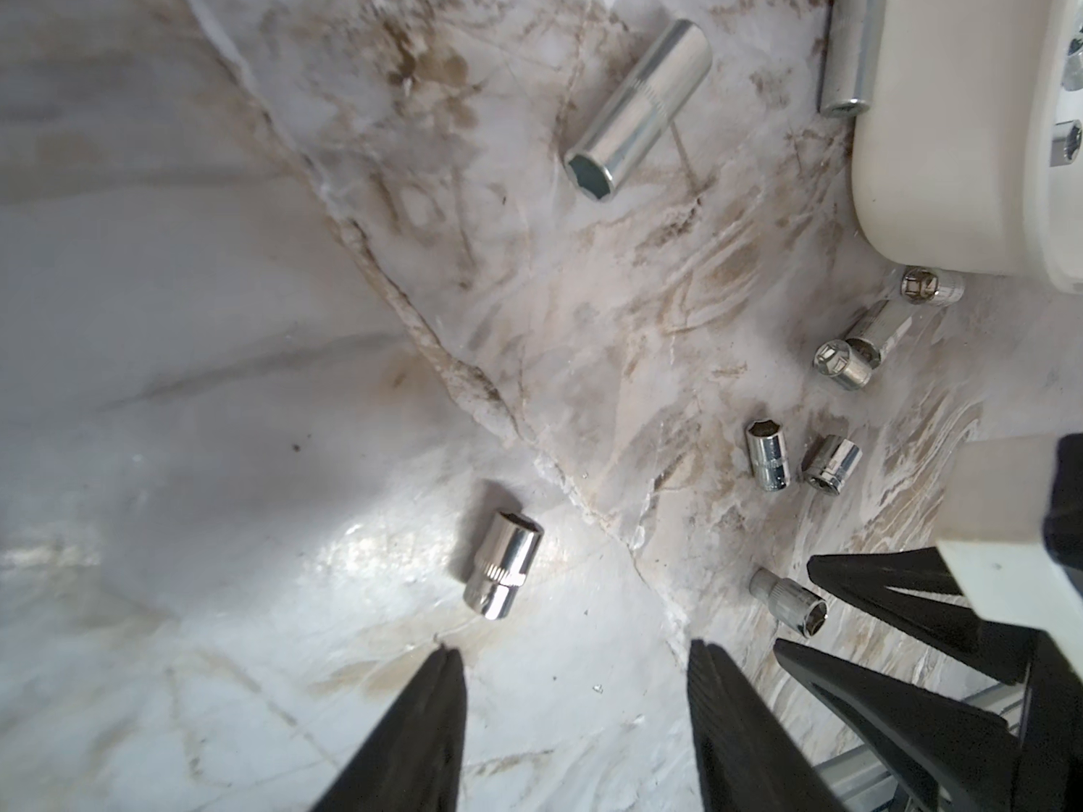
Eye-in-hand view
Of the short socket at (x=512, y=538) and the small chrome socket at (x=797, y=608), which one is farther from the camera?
The small chrome socket sits farther back.

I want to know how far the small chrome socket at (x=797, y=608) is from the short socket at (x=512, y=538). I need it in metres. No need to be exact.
Straight line: 0.13 m.

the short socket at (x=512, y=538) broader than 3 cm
No

